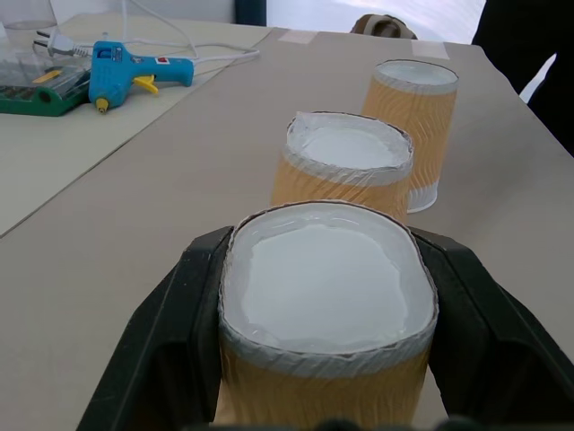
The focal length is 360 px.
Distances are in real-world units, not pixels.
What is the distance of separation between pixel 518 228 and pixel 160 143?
283 mm

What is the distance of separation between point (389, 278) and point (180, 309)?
1.66 inches

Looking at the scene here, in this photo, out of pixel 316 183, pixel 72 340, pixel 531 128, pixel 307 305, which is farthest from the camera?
pixel 531 128

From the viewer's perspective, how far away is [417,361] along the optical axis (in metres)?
0.07

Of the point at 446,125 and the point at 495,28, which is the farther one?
the point at 495,28

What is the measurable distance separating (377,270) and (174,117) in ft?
1.07

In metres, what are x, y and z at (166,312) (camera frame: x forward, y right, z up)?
(0.062, -0.021, -0.017)

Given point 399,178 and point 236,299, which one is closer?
point 236,299

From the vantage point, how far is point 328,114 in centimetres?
14.9

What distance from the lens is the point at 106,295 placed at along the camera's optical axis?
17.5 centimetres

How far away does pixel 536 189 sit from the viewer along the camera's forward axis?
10.71 inches

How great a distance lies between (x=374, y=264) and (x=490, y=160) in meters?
0.28

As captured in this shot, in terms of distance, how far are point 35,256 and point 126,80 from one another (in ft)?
0.81

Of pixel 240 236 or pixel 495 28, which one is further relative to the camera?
pixel 495 28

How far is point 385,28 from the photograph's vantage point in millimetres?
1298

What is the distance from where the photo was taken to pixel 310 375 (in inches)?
2.40

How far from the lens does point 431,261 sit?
3.06 inches

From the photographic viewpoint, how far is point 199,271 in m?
0.07

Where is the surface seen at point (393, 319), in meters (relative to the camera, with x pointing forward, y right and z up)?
(0.066, 0.020, -0.019)

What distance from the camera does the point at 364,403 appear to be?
0.211 feet

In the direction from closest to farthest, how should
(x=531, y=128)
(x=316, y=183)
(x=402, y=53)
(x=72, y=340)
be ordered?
1. (x=316, y=183)
2. (x=72, y=340)
3. (x=531, y=128)
4. (x=402, y=53)

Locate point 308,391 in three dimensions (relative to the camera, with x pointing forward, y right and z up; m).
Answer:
(0.062, 0.004, -0.031)

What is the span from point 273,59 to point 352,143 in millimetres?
450
